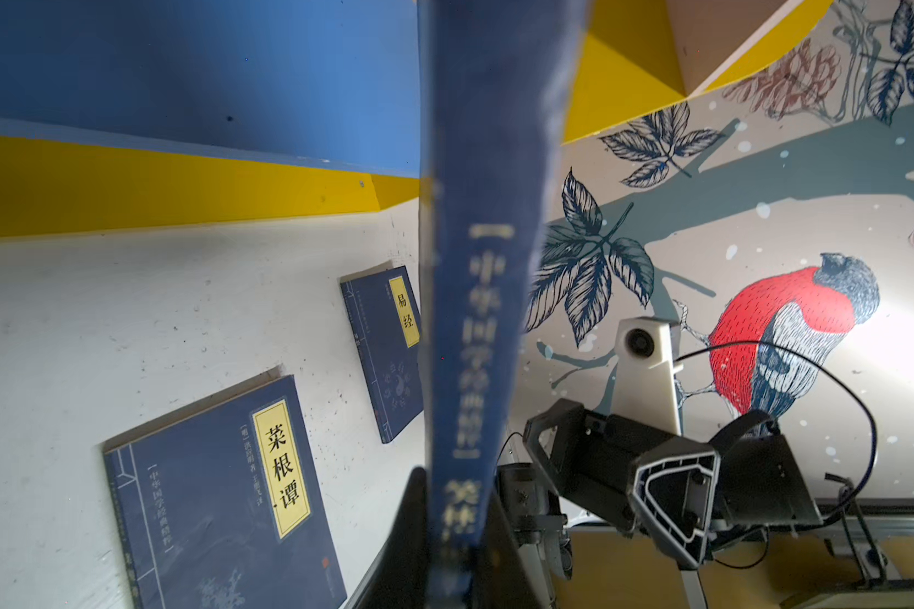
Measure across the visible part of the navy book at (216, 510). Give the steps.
Actual span ≈ 13.5 cm
Opposite edges: (121, 534), (318, 486)
Span in pixels = √((318 - 121)² + (534 - 486)²) = 203 px
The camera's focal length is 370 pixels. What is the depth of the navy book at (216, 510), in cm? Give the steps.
Distance from the camera = focal length × actual span / span in pixels = 370 × 13.5 / 203 = 24.6 cm
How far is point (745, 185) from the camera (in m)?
0.62
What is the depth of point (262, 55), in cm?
19.4
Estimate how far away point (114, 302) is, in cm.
23.2
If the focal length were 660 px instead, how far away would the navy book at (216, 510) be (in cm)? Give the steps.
Distance from the camera = focal length × actual span / span in pixels = 660 × 13.5 / 203 = 43.9 cm
